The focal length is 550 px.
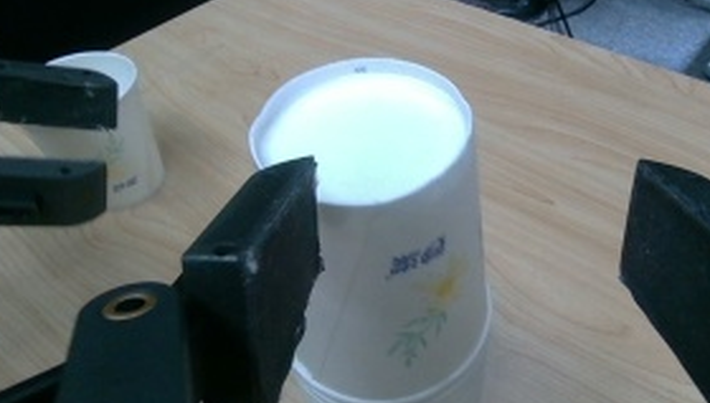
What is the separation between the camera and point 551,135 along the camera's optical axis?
383 mm

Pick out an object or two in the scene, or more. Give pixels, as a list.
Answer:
- single cup (128, 130)

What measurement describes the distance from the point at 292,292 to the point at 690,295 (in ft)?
0.19

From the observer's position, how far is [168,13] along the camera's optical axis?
1387mm

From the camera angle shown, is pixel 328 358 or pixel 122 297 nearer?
pixel 122 297

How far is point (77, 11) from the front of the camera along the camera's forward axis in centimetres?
124.6

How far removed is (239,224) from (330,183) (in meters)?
0.05

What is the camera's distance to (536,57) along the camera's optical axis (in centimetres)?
45.2

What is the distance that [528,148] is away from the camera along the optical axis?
1.237 ft

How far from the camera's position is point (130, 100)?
13.07 inches

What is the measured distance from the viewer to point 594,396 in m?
0.26

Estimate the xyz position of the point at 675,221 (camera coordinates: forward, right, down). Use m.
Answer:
(0.078, 0.049, 0.003)

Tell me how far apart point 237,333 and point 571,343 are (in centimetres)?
24.6

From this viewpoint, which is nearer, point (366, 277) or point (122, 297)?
point (122, 297)

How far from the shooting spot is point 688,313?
0.08 m

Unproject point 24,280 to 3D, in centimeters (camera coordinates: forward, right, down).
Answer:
(34.4, -19.0, 4.5)
